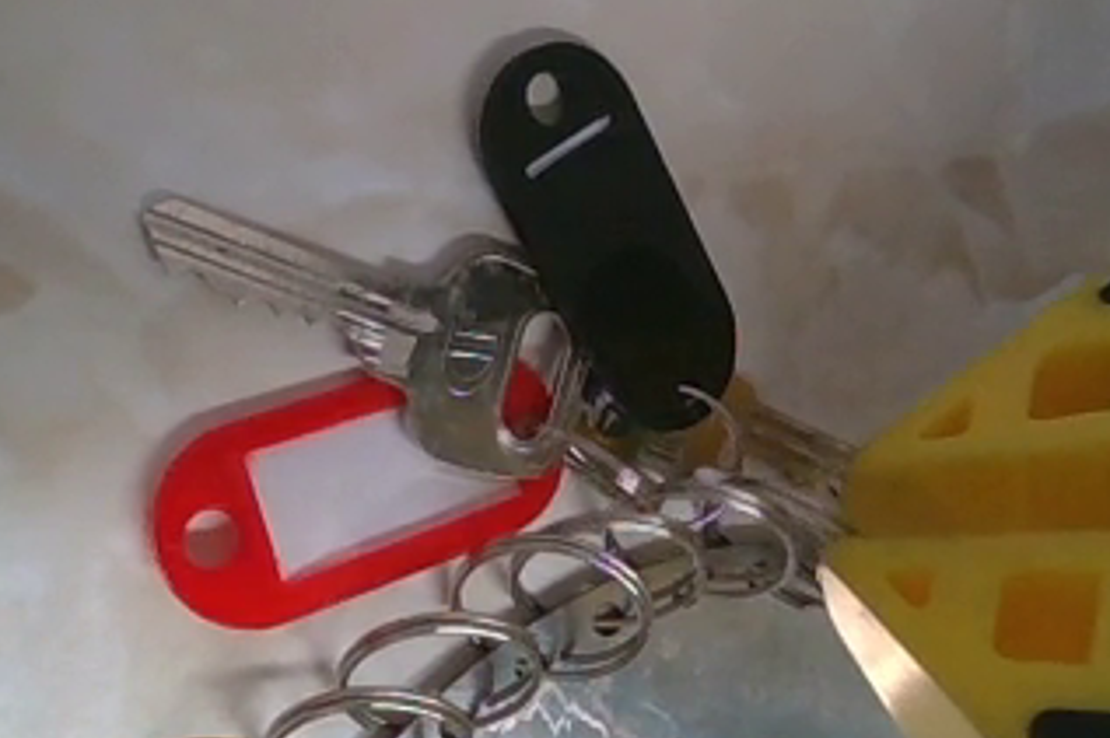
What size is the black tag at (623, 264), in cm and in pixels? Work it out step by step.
Actual span ≈ 4.9 cm
Opposite edges: (518, 54), (700, 417)
Apparent span = √((700 − 518)² + (417 − 54)²) = 406 px
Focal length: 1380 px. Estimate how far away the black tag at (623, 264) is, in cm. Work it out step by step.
Distance = focal length × actual span / apparent span = 1380 × 4.9 / 406 = 16.7 cm
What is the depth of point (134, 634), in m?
0.14
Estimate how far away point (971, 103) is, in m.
0.19
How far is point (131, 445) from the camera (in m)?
0.14
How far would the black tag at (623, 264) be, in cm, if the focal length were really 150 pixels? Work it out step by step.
Distance = focal length × actual span / apparent span = 150 × 4.9 / 406 = 1.8 cm
